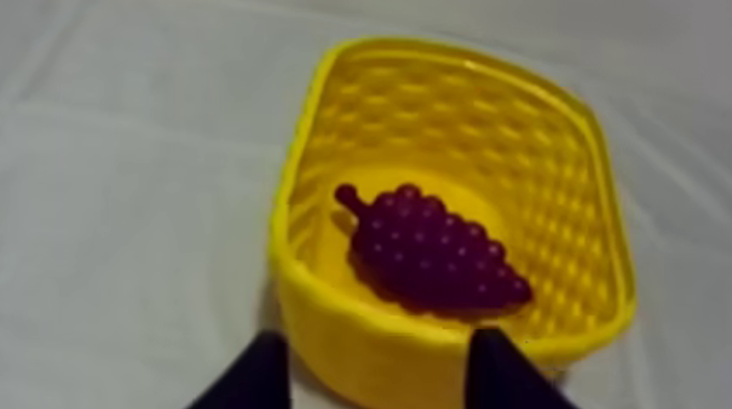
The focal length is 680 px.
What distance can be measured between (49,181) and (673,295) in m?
0.44

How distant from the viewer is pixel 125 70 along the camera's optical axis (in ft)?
1.62

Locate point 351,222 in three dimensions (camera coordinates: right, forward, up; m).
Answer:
(-0.009, 0.421, -0.011)

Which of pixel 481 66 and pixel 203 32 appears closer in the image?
pixel 481 66

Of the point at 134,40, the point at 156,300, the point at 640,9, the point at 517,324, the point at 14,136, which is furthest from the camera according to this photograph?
the point at 640,9

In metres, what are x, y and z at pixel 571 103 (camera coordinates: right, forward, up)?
(0.130, 0.412, 0.065)

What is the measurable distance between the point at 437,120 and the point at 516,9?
207 millimetres

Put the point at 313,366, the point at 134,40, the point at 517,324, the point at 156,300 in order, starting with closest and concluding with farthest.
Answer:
the point at 313,366
the point at 156,300
the point at 517,324
the point at 134,40

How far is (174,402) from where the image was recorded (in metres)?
0.33

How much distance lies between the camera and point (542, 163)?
43.7 centimetres

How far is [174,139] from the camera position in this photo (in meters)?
0.46

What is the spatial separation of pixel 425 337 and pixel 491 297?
0.13 meters

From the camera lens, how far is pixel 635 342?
16.45 inches

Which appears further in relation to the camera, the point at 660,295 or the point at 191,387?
the point at 660,295

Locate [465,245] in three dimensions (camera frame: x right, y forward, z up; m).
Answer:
(0.057, 0.387, -0.024)

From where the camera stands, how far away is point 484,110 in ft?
1.45

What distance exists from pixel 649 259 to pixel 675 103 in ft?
0.76

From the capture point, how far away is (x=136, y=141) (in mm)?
448

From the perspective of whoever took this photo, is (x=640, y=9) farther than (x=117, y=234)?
Yes

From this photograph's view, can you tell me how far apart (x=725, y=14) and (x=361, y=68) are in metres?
0.40

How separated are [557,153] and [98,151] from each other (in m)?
0.31

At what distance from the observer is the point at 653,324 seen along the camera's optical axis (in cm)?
43.0

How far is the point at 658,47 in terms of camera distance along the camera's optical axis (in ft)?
1.99
